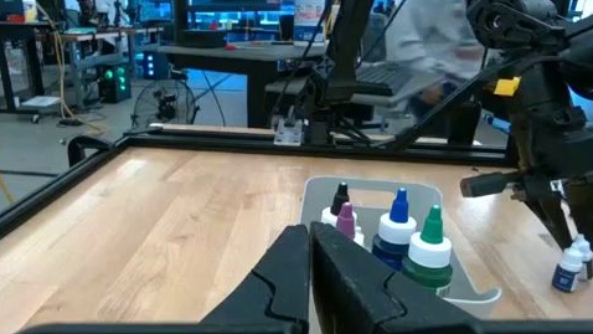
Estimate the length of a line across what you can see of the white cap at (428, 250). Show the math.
Physical span ≈ 2.7 cm
Edge pixels: (410, 248), (450, 254)
Span in pixels = √((450 - 410)² + (254 - 248)²) = 40 px
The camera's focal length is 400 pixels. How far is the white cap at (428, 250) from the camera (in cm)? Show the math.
Depth = focal length × physical span / span in pixels = 400 × 2.7 / 40 = 27.0 cm
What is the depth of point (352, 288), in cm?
6.9
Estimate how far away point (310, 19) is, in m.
1.373
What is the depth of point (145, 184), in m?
0.608
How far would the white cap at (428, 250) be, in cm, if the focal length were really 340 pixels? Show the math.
Depth = focal length × physical span / span in pixels = 340 × 2.7 / 40 = 23.0 cm
